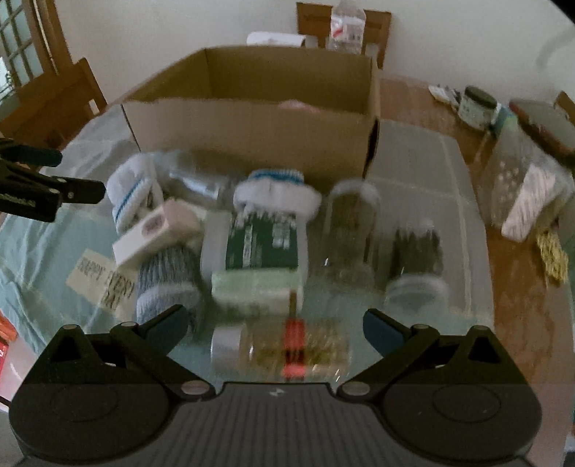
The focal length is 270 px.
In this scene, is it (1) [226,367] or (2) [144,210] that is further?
(2) [144,210]

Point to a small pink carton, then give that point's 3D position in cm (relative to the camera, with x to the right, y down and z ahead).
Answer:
(158, 229), at (-10.4, -0.4, 20.2)

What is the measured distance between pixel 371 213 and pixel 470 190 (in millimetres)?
200

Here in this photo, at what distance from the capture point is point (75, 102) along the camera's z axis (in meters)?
0.584

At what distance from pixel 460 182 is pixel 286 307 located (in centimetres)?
29.7

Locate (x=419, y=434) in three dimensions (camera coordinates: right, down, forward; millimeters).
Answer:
(25, 37, 36)

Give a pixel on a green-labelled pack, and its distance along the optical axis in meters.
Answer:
[262, 244], 0.209 meters

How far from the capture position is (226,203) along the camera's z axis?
0.267 m

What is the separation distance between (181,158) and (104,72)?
6.044ft

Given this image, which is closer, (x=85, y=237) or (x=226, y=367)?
(x=226, y=367)

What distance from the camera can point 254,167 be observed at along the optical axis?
28.7 centimetres

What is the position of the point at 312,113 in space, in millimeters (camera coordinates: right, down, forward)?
(22, -103, 216)

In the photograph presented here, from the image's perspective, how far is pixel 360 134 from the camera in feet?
0.726

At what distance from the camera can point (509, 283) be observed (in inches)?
8.93

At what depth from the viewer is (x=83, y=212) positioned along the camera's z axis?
29.3 cm

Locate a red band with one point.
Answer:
(294, 336)

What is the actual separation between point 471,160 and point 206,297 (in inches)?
16.97

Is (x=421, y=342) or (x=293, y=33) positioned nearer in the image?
(x=421, y=342)

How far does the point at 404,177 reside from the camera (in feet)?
1.047

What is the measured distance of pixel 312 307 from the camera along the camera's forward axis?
22.0 centimetres
